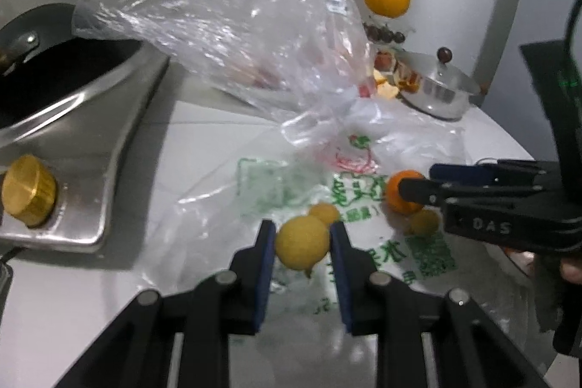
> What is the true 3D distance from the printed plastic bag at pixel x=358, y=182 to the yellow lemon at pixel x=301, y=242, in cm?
about 15.6 cm
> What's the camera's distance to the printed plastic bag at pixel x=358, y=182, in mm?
about 251 mm
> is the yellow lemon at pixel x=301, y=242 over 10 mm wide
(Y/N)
Y
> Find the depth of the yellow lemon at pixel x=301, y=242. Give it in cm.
about 10.6 cm
